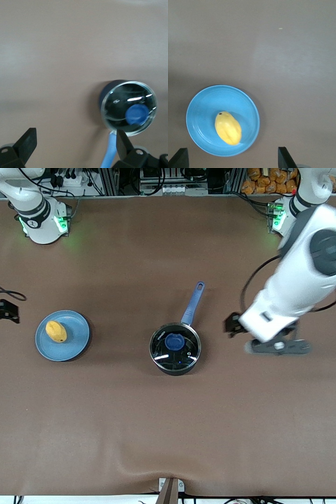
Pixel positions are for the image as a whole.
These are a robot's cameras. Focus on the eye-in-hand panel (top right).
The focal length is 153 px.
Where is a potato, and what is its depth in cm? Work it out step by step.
Location: (228, 128)
Edges: (216, 116), (240, 140)
Apparent size = √((240 − 216)² + (140 − 116)²) = 34 px
Actual size ≈ 8.4 cm
Depth = focal length × actual size / apparent size = 153 × 8.4 / 34 = 37.8 cm
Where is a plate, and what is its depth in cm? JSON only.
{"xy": [201, 118], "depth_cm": 42.7}
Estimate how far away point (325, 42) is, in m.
0.370
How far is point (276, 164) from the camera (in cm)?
43.3
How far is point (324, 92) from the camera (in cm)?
39.0
